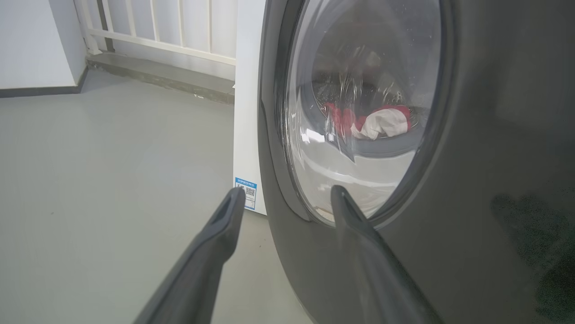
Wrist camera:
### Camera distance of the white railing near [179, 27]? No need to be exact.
approx. 105 cm

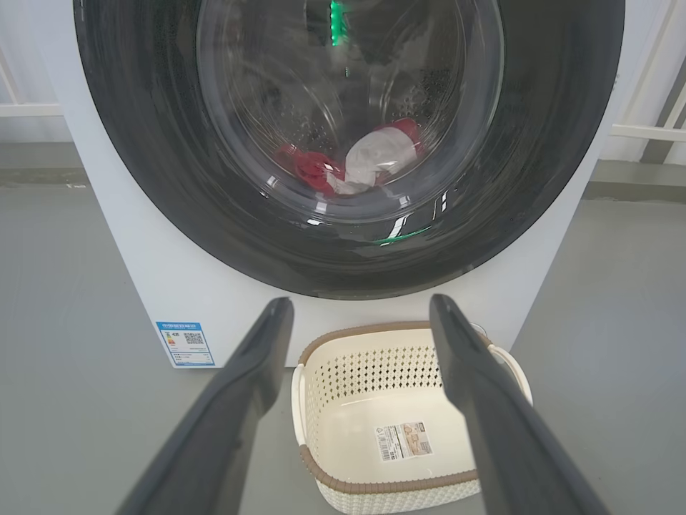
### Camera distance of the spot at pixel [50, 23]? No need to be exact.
approx. 29 cm

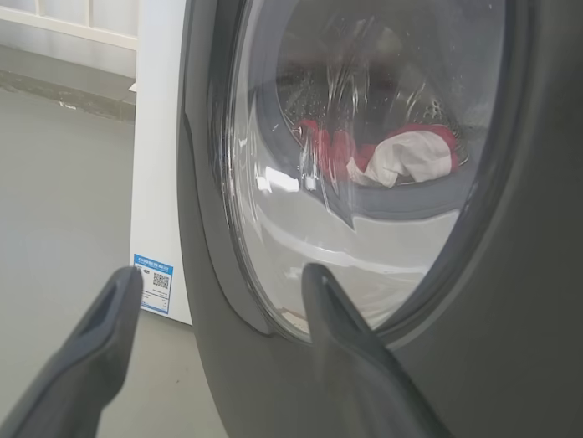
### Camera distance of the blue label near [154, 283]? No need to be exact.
approx. 57 cm

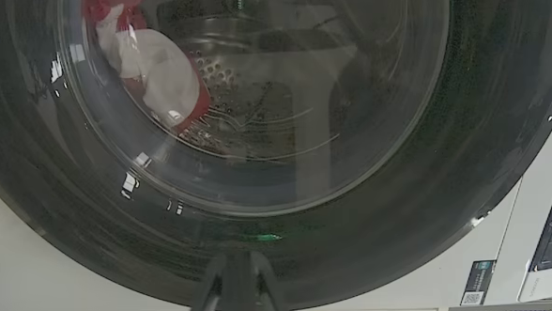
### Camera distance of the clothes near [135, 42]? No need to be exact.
approx. 41 cm

